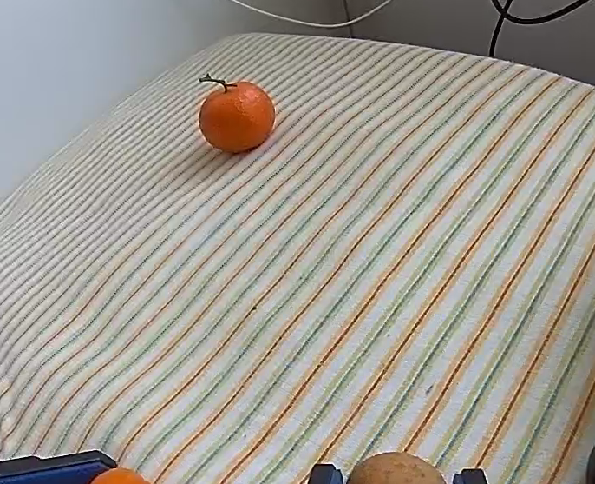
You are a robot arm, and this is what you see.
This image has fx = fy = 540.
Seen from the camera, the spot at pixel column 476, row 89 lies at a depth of 25.1 cm.
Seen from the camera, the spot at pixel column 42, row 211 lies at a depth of 30.0 cm.
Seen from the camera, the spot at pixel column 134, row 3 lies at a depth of 37.2 cm.
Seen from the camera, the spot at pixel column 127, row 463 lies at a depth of 14.9 cm.
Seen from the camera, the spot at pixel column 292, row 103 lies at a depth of 29.1 cm.
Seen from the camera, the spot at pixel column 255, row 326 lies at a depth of 17.9 cm.
